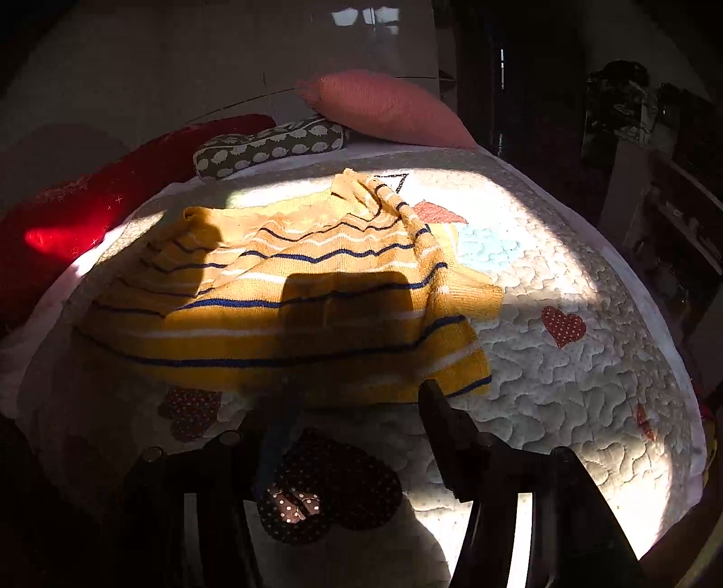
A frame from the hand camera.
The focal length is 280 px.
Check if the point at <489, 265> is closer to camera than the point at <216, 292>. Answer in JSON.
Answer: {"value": false}
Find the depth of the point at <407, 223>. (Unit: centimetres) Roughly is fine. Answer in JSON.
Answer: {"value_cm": 21}
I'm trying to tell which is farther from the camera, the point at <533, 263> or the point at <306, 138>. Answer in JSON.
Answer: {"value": "point at <306, 138>"}
